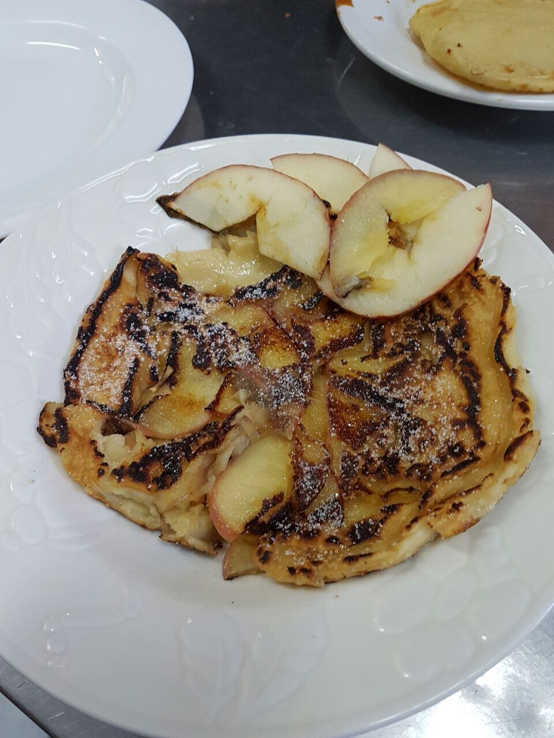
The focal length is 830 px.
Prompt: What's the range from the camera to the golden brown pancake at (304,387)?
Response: 31.1 cm

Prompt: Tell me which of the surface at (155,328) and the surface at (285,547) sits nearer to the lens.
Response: the surface at (285,547)

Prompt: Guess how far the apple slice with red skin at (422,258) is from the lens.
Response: 32.8 cm

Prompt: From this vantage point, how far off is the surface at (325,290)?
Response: 33.2 cm

